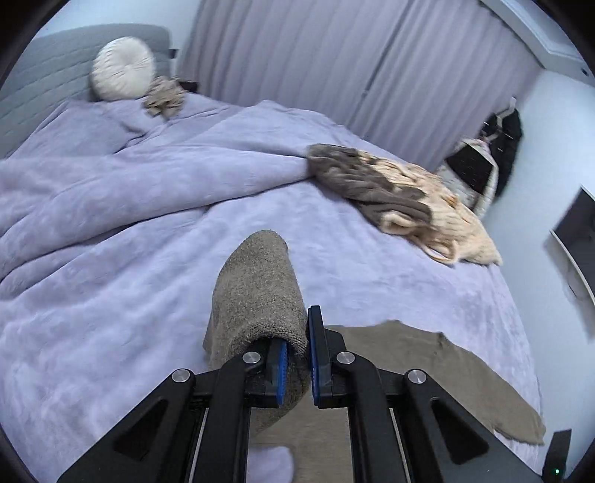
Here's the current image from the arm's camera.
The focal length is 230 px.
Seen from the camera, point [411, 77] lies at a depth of 114.0 cm.
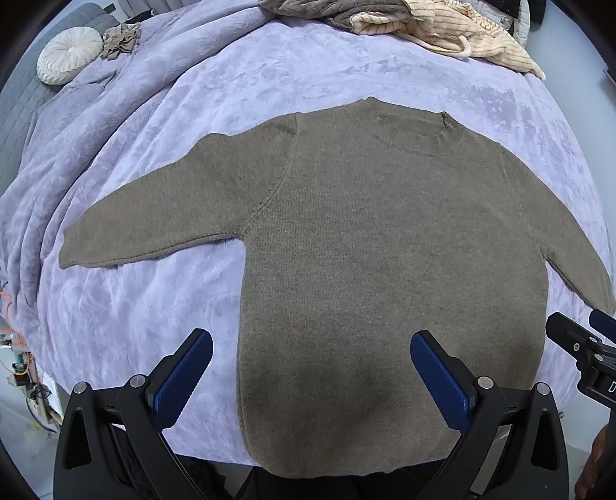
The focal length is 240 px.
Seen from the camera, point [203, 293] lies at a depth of 24.7 cm.
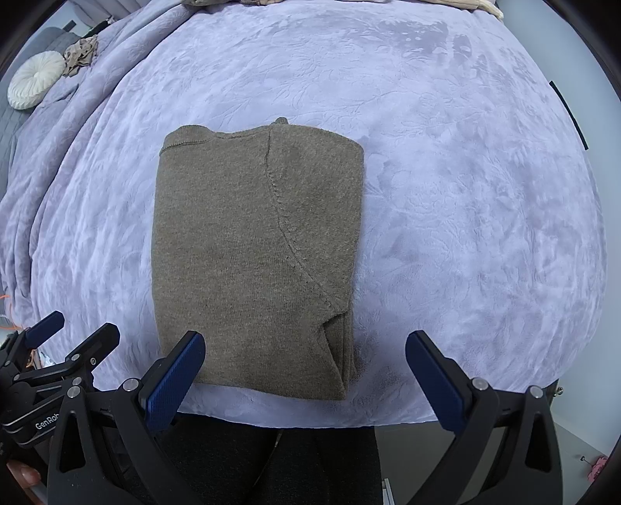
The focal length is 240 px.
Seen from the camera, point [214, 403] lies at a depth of 23.6 cm.
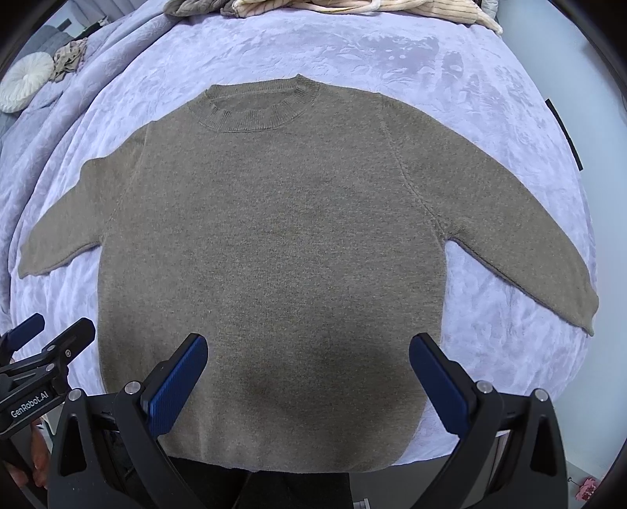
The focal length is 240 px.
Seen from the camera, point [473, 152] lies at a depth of 22.1 cm.
